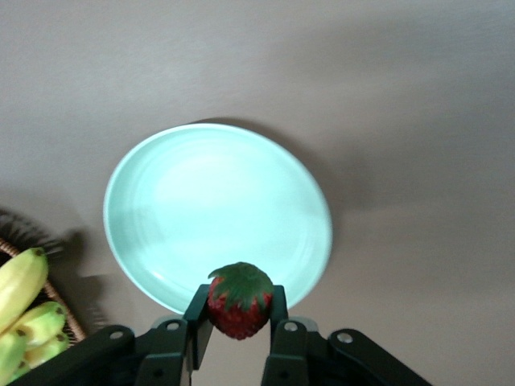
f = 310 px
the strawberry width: 2.8 cm
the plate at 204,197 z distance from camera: 27.7 cm
